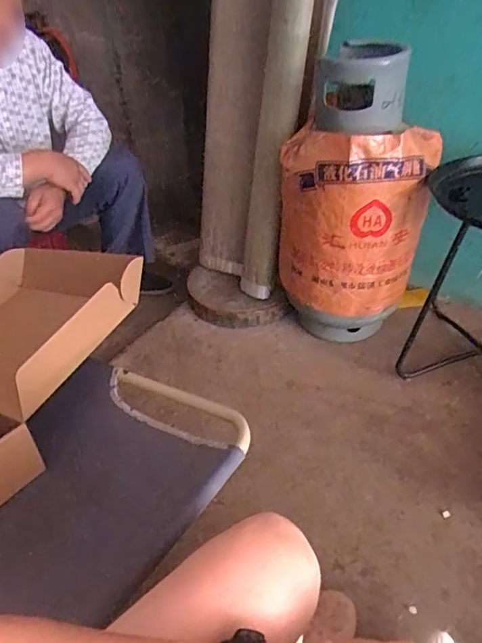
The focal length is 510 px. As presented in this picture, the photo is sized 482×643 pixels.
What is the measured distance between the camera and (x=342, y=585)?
874 millimetres

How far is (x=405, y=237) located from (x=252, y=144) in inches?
20.08

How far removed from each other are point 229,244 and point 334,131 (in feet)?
1.88

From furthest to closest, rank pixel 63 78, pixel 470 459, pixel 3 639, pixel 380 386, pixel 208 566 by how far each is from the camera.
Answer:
pixel 63 78, pixel 380 386, pixel 470 459, pixel 208 566, pixel 3 639

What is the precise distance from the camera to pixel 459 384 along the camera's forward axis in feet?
4.01

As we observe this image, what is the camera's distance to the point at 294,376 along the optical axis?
1250 millimetres

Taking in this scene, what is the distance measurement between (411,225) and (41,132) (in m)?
1.07

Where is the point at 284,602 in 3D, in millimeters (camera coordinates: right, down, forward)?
(33, 215, 388)

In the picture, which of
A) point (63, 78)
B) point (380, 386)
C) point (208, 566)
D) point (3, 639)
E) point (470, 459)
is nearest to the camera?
point (3, 639)

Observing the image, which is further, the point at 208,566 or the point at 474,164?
the point at 474,164

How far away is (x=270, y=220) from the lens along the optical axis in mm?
1352

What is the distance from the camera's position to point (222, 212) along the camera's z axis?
1.60m

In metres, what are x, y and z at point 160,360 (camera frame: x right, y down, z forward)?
(-0.214, 0.103, 1.338)

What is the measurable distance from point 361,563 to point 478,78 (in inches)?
40.80

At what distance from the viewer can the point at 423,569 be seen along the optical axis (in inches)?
34.36

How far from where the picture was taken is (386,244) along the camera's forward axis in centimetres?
113.6

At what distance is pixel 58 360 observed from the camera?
0.72 metres

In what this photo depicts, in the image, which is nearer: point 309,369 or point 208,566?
point 208,566

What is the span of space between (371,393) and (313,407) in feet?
0.48

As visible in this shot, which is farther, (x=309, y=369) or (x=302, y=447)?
(x=309, y=369)

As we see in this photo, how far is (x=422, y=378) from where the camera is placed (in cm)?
123.7

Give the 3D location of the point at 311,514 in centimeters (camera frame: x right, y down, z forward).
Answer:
(13.8, 37.6, 99.0)

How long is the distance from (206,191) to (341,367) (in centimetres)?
70.4
